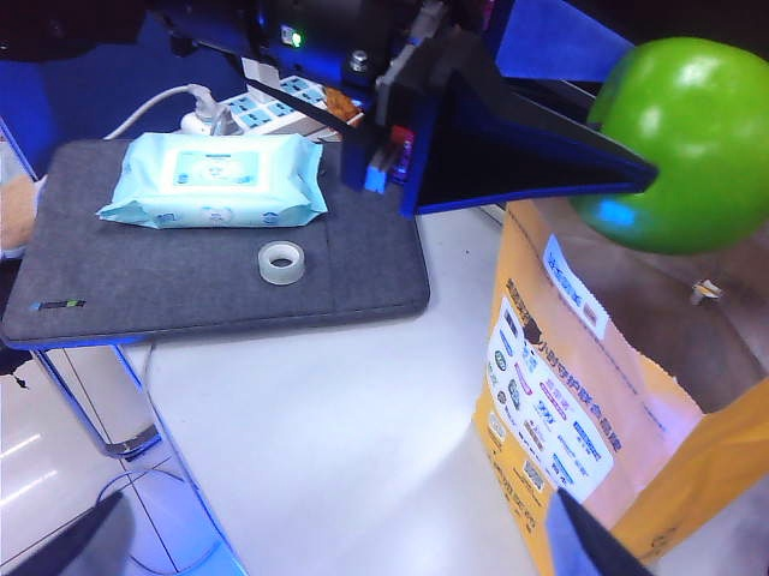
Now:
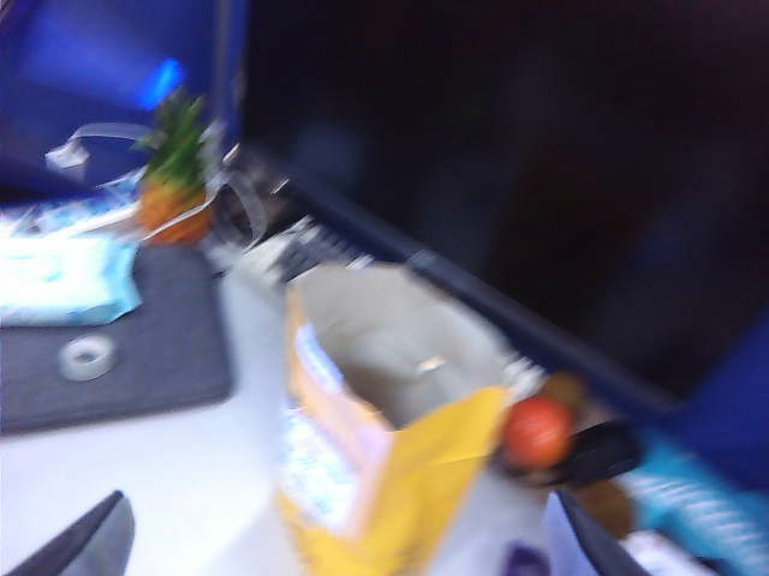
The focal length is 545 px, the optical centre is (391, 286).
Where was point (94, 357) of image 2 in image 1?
[290, 260]
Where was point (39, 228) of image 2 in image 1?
[230, 130]
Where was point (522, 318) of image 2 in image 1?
out of view
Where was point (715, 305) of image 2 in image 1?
out of view
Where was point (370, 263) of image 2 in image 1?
hidden
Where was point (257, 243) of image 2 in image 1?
hidden
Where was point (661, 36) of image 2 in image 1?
out of view
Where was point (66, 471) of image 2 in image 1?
[266, 377]
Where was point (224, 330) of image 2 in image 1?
[418, 237]
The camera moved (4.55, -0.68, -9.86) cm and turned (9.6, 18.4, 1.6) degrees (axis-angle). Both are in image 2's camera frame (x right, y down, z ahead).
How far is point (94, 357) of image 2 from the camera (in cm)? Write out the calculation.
In image 1: (290, 260)
Lens distortion: small
Without the rotation = (290, 260) rotated by (-9.6, -18.4, -1.6) degrees = (89, 361)
Shift in x = 89 - 94 = -5 px, too small to triangulate
Depth by eye ≈ 60.2 cm
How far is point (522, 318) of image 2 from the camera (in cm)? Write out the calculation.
In image 1: out of view, so can't triangulate
Depth by eye ≈ 59.5 cm
